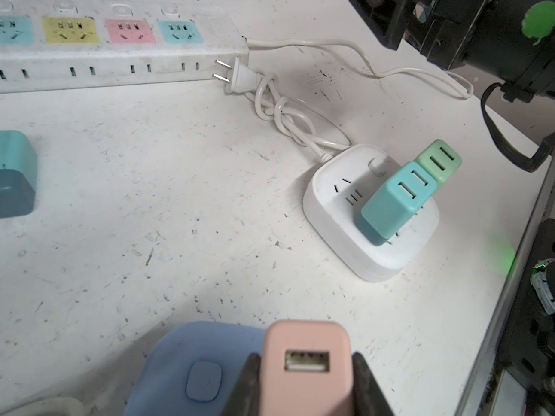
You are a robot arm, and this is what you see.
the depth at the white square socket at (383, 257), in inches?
7.9 in
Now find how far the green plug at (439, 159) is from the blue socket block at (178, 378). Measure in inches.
7.9 in
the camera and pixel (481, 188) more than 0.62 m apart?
no
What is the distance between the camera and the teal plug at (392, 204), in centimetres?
17.5 cm
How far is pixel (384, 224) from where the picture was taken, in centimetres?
18.6 cm
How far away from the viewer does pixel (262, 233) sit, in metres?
0.224 m
